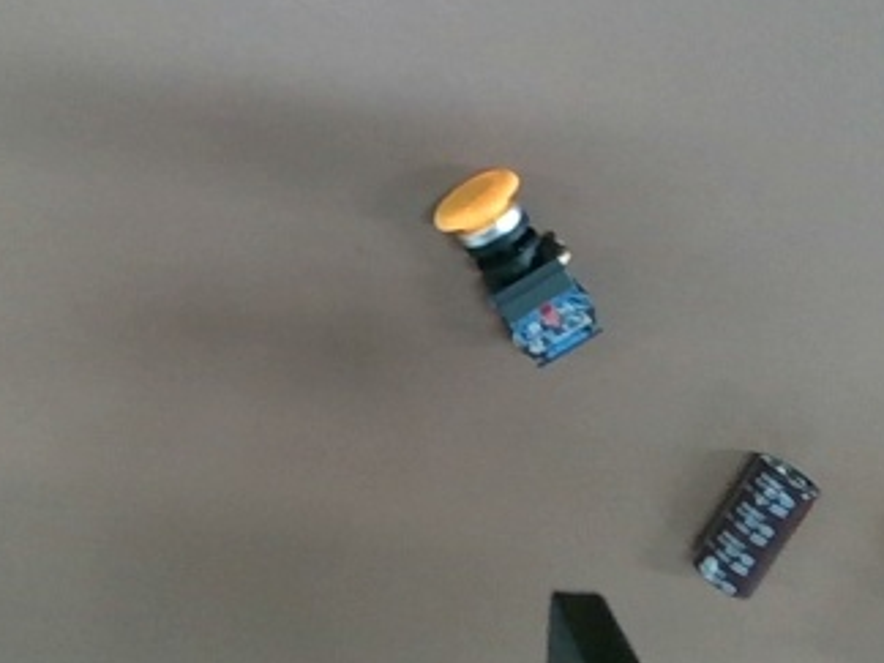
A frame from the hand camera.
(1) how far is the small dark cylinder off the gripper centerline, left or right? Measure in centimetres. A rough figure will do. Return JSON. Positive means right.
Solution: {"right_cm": 21}
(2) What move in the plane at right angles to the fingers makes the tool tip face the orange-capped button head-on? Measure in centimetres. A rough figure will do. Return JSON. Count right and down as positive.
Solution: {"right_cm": 9, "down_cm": -2}
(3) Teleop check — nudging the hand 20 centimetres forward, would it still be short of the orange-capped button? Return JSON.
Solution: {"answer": true}
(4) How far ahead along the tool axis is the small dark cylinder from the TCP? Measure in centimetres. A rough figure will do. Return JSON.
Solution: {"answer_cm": 30}
